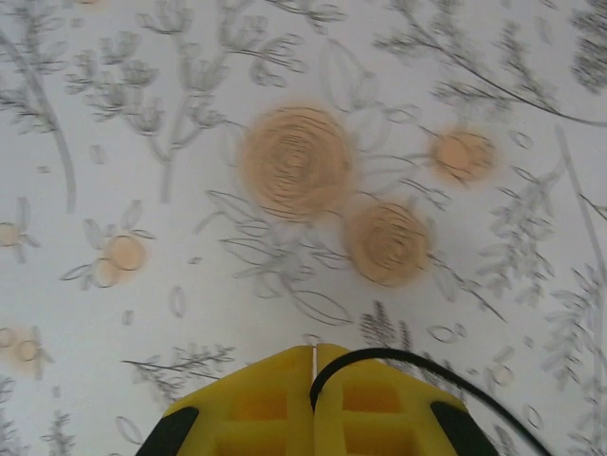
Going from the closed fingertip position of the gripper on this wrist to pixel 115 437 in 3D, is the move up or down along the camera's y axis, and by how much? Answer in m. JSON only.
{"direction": "down", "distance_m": 0.035}

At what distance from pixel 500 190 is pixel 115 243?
13.1cm

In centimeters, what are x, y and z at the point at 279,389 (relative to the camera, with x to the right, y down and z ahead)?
(-0.5, 3.2, 7.2)

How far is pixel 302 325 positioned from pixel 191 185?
60mm

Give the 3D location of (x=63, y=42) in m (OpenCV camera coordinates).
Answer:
(-0.086, -0.066, 0.129)

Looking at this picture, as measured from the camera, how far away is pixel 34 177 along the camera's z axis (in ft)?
0.416

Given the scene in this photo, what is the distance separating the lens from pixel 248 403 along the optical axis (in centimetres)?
7.4

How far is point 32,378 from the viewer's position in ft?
0.403

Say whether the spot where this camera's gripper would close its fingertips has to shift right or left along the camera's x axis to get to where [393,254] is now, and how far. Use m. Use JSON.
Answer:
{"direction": "right", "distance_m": 0.027}

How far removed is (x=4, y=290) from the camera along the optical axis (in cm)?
12.5

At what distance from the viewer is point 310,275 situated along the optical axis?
12.3 centimetres

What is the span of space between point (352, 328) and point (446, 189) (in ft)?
0.184

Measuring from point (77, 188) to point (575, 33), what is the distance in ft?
0.589

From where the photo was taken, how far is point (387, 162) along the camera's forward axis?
12.5 cm

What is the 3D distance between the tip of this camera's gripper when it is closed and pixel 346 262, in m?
0.039

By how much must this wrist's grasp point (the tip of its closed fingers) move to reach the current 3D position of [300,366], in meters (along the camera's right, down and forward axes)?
(-0.003, -0.005, -0.014)

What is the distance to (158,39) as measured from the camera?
0.129 metres

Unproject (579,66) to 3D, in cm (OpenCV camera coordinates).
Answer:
(9.3, -5.5, 12.5)

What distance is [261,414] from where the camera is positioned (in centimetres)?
7.5

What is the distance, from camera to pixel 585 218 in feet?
0.402

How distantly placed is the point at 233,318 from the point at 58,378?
2.46 inches

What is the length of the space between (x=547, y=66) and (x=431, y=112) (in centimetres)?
4.3
